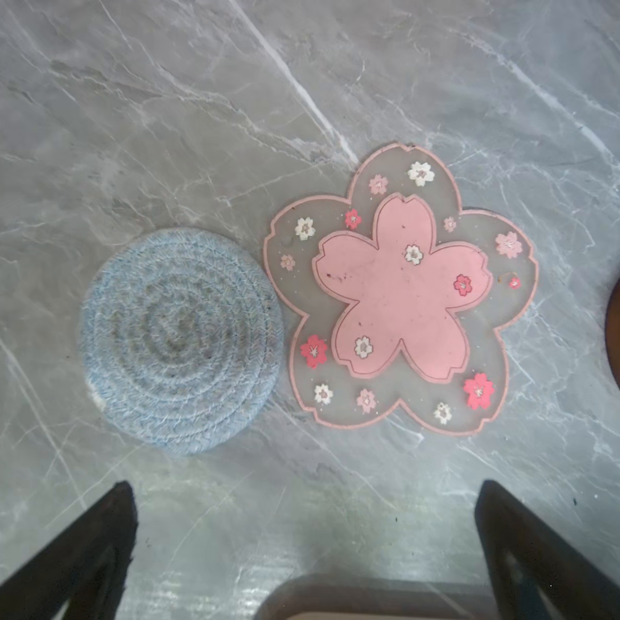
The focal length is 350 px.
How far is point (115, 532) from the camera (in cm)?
8.5
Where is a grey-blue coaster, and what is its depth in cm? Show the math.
Position in the image: (181, 341)
Edge pixels: (85, 297), (277, 377)
Apparent size = √((277 − 85)² + (377 − 297)²) = 208 px
Actual size ≈ 10.8 cm
Depth = focal length × actual size / apparent size = 350 × 10.8 / 208 = 18.2 cm
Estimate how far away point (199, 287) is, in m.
0.187
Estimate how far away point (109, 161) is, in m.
0.193
